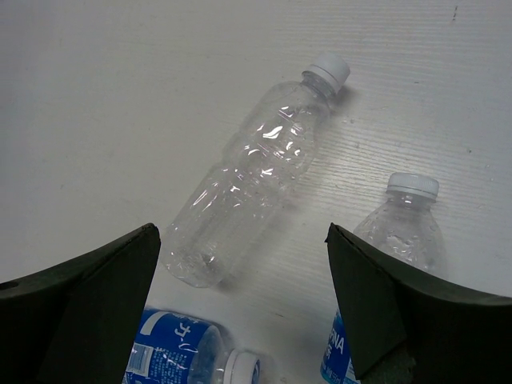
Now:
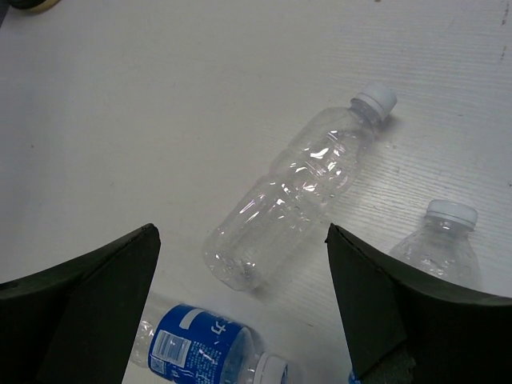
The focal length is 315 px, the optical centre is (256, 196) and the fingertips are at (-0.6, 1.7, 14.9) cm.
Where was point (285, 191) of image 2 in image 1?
[238, 177]
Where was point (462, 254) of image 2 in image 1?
[425, 227]
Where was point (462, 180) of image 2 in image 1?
[423, 150]
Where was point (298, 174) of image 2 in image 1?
[252, 157]
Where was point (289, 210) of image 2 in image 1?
[248, 197]
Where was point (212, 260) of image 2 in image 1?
[168, 258]
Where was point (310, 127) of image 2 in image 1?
[261, 106]
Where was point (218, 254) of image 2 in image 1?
[173, 252]
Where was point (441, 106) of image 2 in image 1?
[396, 73]
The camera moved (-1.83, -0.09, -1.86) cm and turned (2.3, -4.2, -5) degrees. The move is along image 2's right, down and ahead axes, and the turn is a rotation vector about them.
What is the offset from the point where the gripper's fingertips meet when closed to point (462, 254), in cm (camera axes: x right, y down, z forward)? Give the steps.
Match in image 1: (425, 227)
Lens distortion: small
Corrected for the turn = (425, 227) rotated by (-2.3, 4.2, 5) degrees = (453, 258)
Parallax in x = 453 - 462 = -9 px, too small to triangulate
Depth by eye ≈ 23.6 cm
Right of the camera ≈ 15.7 cm
Down from the camera ≈ 4.4 cm
Offset = (right, down, depth) - fingertips = (15.7, 4.4, 23.6) - (-0.6, 1.7, 14.9) = (16.3, 2.7, 8.7) cm
Between the fingers? no
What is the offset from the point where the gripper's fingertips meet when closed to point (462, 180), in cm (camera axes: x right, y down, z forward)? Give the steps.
Match in image 1: (423, 150)
Lens distortion: small
Corrected for the turn = (423, 150) rotated by (-2.3, 4.2, 5) degrees = (456, 177)
Parallax in x = 456 - 462 = -6 px, too small to triangulate
Depth by eye ≈ 25.6 cm
Right of the camera ≈ 17.0 cm
Down from the camera ≈ -1.4 cm
Offset = (right, down, depth) - fingertips = (17.0, -1.4, 25.6) - (-0.6, 1.7, 14.9) = (17.6, -3.1, 10.7) cm
Between the fingers? no
